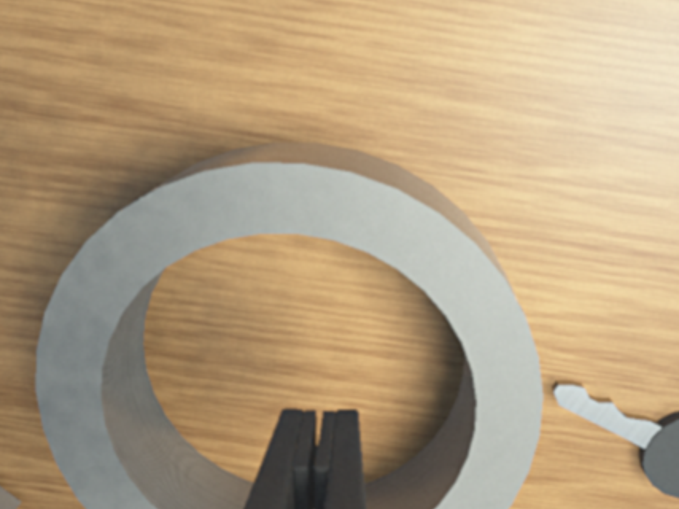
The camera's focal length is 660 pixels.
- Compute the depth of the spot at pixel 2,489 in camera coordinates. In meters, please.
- 0.174m.
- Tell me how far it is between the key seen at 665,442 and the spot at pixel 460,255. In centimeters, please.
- 7.8cm.
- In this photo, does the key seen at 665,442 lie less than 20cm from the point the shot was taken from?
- Yes.
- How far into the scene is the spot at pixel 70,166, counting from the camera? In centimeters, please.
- 14.7cm.
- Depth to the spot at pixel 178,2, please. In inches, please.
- 5.3in.
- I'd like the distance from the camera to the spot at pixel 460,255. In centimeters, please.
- 12.1cm.
